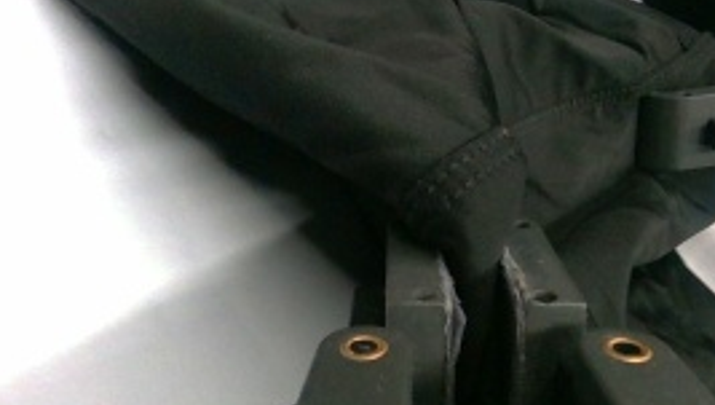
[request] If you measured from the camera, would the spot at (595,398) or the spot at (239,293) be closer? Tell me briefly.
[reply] The spot at (595,398) is nearer.
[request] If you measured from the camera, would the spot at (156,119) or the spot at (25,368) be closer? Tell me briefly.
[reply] The spot at (25,368) is nearer.
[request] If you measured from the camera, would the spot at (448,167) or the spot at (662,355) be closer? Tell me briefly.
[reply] The spot at (662,355) is nearer.
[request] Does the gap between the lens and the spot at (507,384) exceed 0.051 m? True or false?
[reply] true
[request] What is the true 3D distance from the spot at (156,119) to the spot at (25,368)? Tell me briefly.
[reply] About 0.064 m.
